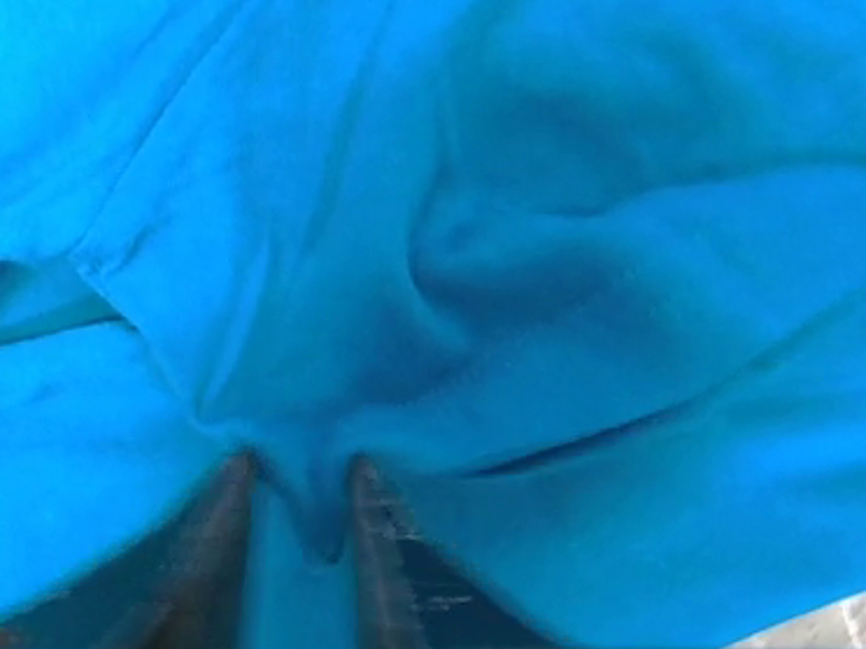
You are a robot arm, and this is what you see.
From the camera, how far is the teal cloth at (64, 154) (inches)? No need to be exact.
6 inches
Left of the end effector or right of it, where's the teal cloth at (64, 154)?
Left
